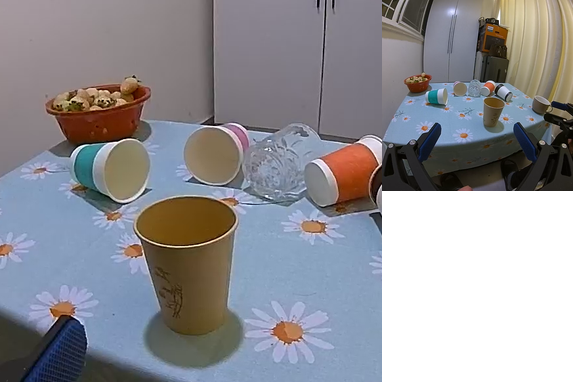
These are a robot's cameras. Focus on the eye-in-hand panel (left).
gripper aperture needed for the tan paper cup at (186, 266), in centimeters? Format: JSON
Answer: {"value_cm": 5.8}
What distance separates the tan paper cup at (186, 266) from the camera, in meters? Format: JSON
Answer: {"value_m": 0.253}
